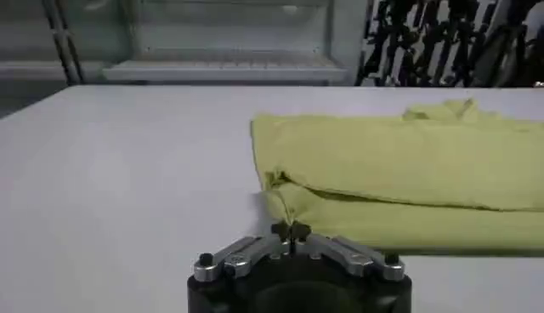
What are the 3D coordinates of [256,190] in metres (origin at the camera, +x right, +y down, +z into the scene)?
(-0.017, 0.032, 0.295)

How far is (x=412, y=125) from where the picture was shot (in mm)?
429

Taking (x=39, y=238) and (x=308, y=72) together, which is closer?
(x=39, y=238)

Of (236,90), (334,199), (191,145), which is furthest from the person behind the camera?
(236,90)

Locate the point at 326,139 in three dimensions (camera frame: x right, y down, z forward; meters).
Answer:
(0.075, -0.029, 0.393)

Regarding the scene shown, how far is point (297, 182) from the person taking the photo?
0.30m

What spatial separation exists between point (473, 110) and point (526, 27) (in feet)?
3.77

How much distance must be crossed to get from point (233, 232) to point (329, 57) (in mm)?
1220

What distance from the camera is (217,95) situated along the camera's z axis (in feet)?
1.90

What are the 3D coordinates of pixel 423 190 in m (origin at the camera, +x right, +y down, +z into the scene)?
(0.160, 0.033, 0.296)

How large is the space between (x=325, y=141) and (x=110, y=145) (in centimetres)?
29.3

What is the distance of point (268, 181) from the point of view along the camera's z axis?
30.1cm

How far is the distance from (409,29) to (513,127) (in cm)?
82.0

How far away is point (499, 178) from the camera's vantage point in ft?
1.05

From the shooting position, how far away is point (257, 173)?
0.32 m

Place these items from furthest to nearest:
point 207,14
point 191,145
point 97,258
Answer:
1. point 207,14
2. point 191,145
3. point 97,258

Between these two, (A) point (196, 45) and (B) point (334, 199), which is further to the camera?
(A) point (196, 45)

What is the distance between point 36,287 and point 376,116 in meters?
0.48

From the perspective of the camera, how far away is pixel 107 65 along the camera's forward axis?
106.7 centimetres

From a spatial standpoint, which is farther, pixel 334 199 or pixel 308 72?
pixel 308 72

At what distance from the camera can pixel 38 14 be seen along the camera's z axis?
115.6 cm

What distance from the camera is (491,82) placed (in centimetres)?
127.9

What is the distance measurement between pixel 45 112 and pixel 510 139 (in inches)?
29.02
